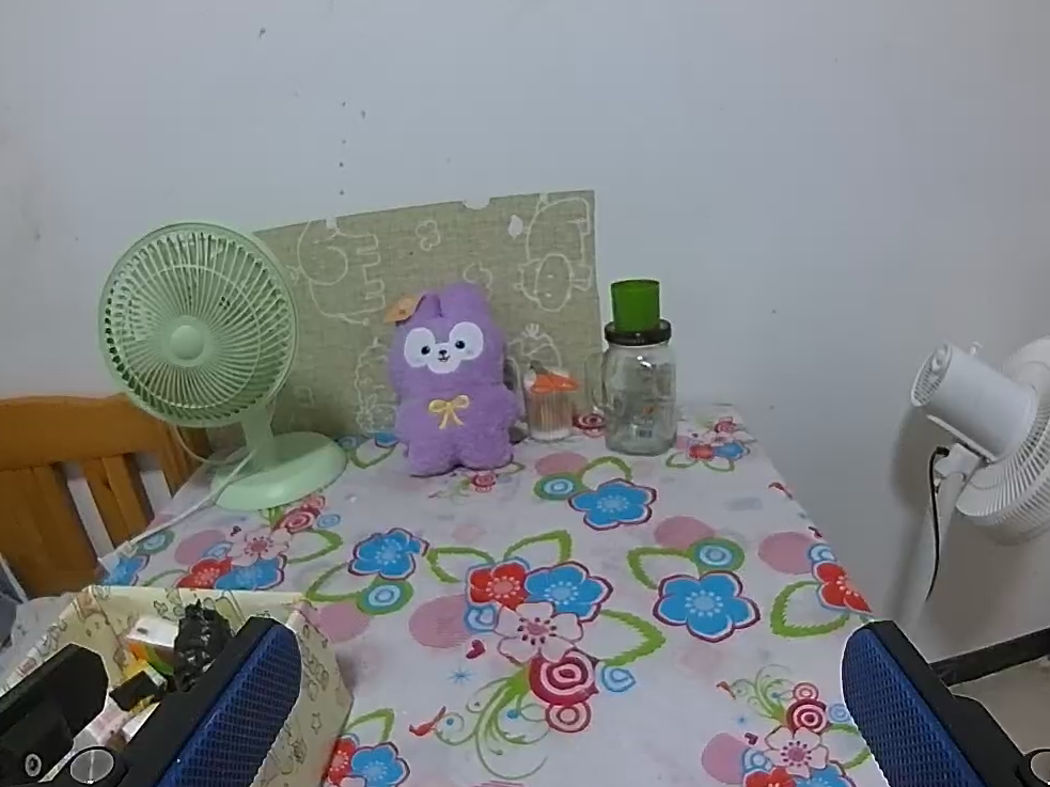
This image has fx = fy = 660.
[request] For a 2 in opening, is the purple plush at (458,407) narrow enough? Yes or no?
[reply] no
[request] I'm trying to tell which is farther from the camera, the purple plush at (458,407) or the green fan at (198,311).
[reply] the purple plush
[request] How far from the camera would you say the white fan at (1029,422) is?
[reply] approximately 26.5 in
